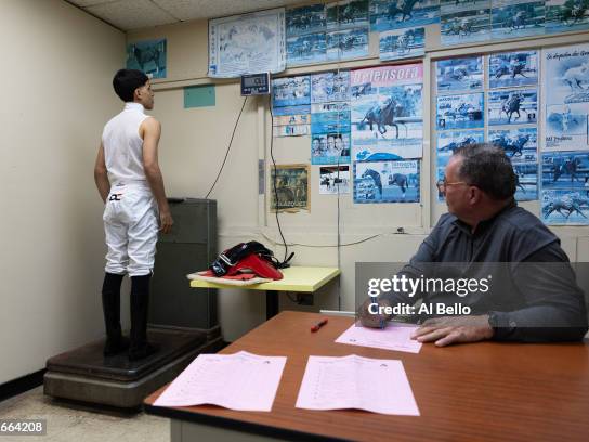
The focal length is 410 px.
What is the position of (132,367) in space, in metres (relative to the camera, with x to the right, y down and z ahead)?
(-0.83, 0.75, 2.08)

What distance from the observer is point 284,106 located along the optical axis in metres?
2.82

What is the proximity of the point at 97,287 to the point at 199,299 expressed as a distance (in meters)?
0.74

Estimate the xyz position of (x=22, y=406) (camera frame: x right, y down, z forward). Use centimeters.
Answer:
(-144, 98, 216)

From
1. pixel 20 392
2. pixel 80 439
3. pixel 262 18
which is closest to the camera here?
pixel 80 439

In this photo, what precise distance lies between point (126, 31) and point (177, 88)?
2.10ft

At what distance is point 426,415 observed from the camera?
69cm

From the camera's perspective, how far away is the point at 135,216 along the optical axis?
83.6 inches

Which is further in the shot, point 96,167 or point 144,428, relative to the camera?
point 96,167

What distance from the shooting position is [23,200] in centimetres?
235

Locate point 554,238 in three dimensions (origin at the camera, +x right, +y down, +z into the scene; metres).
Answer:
(0.78, 0.05, 1.21)

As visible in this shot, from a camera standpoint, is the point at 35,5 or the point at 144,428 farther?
the point at 35,5

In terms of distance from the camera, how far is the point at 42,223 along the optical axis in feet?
8.13

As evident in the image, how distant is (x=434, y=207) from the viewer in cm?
255

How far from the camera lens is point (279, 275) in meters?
2.25

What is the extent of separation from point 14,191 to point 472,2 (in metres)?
2.86

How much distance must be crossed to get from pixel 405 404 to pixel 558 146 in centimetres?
218

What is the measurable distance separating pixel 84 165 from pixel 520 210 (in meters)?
2.64

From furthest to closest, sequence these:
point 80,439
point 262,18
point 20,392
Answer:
point 262,18, point 20,392, point 80,439

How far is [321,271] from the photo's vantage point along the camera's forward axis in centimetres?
257

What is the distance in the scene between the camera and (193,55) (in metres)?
3.01

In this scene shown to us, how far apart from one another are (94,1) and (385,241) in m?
2.48

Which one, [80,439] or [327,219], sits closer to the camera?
[80,439]
